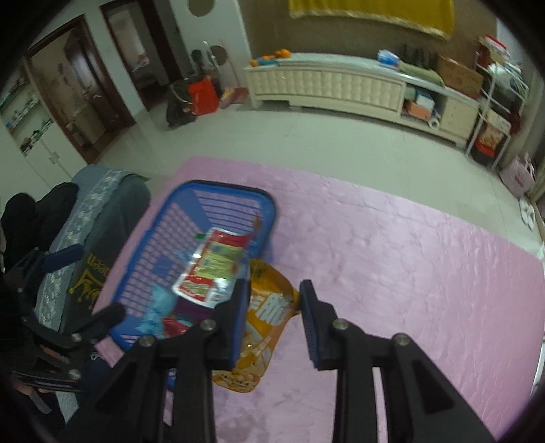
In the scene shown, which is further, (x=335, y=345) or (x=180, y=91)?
(x=180, y=91)

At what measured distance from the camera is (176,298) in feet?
0.962

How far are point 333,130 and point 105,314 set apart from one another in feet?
4.463

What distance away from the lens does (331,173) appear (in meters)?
0.990

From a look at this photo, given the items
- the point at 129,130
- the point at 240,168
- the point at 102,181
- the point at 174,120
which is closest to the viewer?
the point at 240,168

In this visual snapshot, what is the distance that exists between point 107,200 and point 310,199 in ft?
2.209

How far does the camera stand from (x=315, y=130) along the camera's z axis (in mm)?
1185

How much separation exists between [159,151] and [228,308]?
5.655ft

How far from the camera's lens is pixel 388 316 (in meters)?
0.260

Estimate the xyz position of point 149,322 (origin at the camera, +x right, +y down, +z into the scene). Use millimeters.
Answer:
(-186, 137, 249)

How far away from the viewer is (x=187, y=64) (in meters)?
2.039

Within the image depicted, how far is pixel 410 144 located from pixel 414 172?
0.872ft

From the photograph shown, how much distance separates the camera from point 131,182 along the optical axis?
2.028 ft

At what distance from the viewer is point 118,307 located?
117 millimetres

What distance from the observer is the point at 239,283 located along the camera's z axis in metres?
0.109

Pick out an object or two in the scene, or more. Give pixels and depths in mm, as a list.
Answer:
- orange snack packet (266, 314): 109 mm
- basket (164, 218): 290 mm
- pink cloth (409, 273): 284 mm

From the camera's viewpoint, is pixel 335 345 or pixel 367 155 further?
pixel 367 155

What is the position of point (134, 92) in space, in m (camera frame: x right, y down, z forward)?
(-1.738, -1.730, 1.730)
